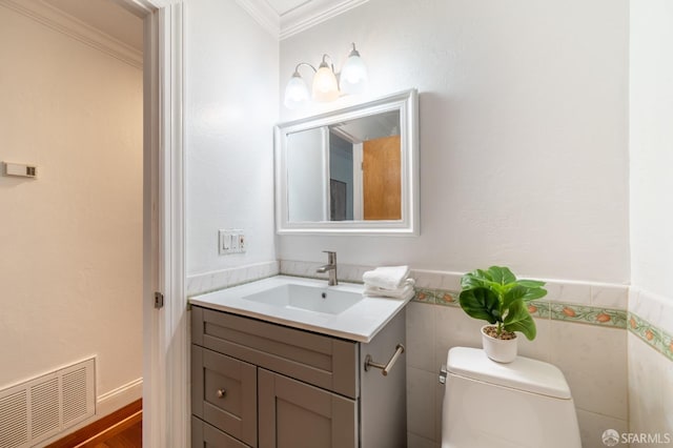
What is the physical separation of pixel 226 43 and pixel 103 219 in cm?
134

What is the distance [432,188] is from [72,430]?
2.37 metres

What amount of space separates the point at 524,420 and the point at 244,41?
6.52 ft

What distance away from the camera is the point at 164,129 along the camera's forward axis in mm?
1038

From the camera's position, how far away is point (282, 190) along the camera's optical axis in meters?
1.57

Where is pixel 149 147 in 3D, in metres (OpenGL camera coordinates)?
(-0.75, 0.31, -1.06)

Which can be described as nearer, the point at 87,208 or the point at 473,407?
the point at 473,407

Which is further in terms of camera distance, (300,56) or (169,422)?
(300,56)

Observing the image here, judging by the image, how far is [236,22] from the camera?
4.46ft

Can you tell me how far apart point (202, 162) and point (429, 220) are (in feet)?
3.46

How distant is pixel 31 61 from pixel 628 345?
9.53ft

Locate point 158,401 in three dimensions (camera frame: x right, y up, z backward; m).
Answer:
(-0.70, -0.70, -1.04)

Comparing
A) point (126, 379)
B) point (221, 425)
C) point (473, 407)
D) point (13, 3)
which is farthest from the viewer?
point (126, 379)

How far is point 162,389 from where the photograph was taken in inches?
40.9

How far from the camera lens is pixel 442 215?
115 cm

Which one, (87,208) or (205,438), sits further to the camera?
(87,208)

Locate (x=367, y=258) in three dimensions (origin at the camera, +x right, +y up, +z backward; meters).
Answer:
(0.16, -0.17, -1.33)

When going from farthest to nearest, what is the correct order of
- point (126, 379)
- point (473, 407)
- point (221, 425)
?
1. point (126, 379)
2. point (221, 425)
3. point (473, 407)

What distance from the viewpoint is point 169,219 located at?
1041 mm

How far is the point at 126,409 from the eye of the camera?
173 cm

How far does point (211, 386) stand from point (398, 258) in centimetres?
95

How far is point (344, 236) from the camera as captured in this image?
139cm

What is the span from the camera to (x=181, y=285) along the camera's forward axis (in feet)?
3.55
